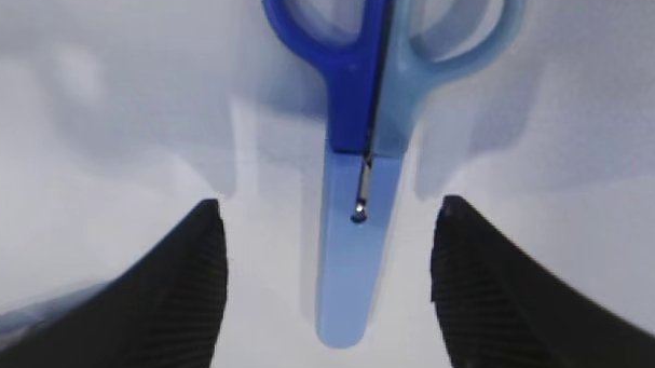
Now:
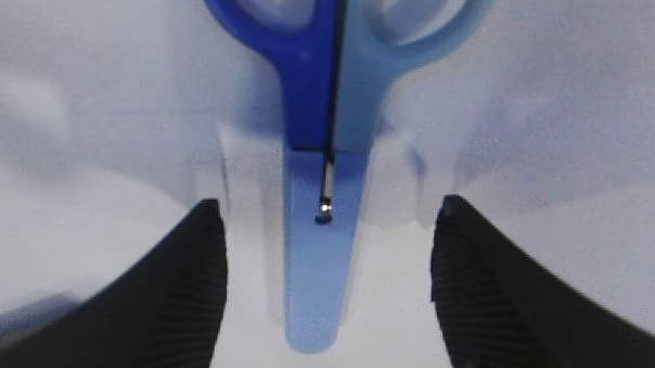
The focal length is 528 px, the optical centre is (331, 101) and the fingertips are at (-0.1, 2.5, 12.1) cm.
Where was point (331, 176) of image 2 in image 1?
[368, 178]
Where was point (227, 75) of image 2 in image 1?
[280, 81]
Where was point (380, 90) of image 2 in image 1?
[416, 101]
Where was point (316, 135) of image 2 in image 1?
[357, 140]
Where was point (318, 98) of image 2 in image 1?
[361, 106]
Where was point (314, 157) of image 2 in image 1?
[354, 159]
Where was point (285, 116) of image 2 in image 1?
[329, 121]
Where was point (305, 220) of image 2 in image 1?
[342, 219]
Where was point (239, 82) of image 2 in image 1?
[290, 88]
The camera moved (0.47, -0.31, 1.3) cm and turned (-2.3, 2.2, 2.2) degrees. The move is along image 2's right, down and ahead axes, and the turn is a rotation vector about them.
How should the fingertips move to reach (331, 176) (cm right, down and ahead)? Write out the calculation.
Match in image 1: (368, 178)
Lens distortion: small
Corrected for the turn = (368, 178) rotated by (2.3, -2.2, -2.2) degrees = (350, 155)
Parallax in y = 155 − 176 = -21 px
Pixels from centre = 155 − 101 = 54 px
Depth = (focal length × move down − pixels from centre × move ahead) / parallax = (528 × (-0.31) − 54 × 1.3) / (-21) = (-163.68 − 70.2) / (-21) = -233.88 / (-21) = 11.1 cm
Right of the camera = (x − centre x) × depth / focal length = (331 − 331) × 11.1 / 528 = 0.0 cm
Down from the camera = (y − centre y) × depth / focal length = (176 − 101) × 11.1 / 528 = 1.6 cm
Offset = (right, down, depth) − fingertips = (0.0, 1.6, 11.1) − (-0.1, 2.5, 12.1) = (0.1, -0.9, -1.0) cm
Is that point where the fingertips would close? maybe
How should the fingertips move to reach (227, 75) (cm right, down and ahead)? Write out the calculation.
Match in image 1: (280, 81)
Lens distortion: small
Corrected for the turn = (280, 81) rotated by (2.3, -2.2, -2.2) degrees = (258, 62)
Parallax in x = 258 − 227 = 31 px
Pixels from centre = 258 − 331 = -73 px
Depth = (focal length × move right − pixels from centre × move ahead) / parallax = (528 × 0.47 − (-73) × 1.3) / 31 = (248.16 − (-94.9)) / 31 = 343.06 / 31 = 11.1 cm
Right of the camera = (x − centre x) × depth / focal length = (227 − 331) × 11.1 / 528 = -2.2 cm
Down from the camera = (y − centre y) × depth / focal length = (75 − 101) × 11.1 / 528 = -0.5 cm
Offset = (right, down, depth) − fingertips = (-2.2, -0.5, 11.1) − (-0.1, 2.5, 12.1) = (-2.1, -3.0, -1.0) cm
Is that point where the fingertips would close? no
